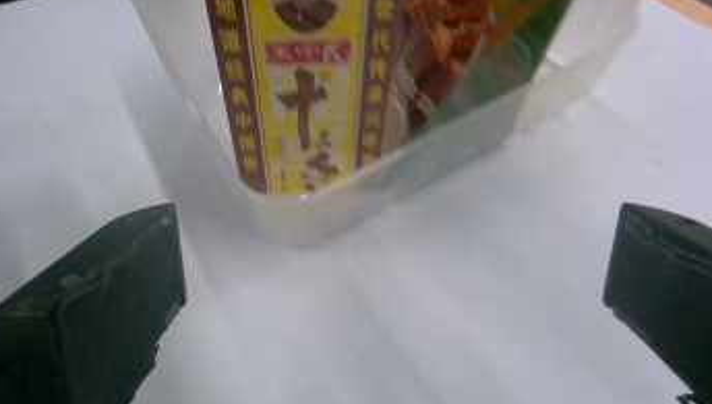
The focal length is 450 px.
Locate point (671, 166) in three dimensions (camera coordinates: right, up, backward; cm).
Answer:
(16.9, 1.9, -23.9)

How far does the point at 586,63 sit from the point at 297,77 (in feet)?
0.510

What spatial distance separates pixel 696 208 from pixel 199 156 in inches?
10.26

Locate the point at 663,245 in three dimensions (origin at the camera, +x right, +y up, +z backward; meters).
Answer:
(0.052, -0.007, -0.076)

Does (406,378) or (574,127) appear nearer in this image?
(406,378)

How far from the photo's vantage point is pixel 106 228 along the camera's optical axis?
7.9 centimetres

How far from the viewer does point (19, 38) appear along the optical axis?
31.8 cm

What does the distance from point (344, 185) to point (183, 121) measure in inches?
5.51

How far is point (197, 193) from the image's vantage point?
9.31 inches

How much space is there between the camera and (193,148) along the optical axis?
0.836 ft

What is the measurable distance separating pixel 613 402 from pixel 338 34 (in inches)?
6.78

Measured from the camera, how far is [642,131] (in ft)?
0.832

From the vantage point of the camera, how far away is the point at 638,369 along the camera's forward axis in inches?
7.17

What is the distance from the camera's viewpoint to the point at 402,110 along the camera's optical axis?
177 mm

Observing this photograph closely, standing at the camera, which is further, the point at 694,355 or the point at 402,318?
the point at 402,318

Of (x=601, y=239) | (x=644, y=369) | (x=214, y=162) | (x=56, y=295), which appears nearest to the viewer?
(x=56, y=295)

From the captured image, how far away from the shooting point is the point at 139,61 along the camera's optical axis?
30.1 cm

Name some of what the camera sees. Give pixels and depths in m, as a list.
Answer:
- bin (332, 218): 0.202 m
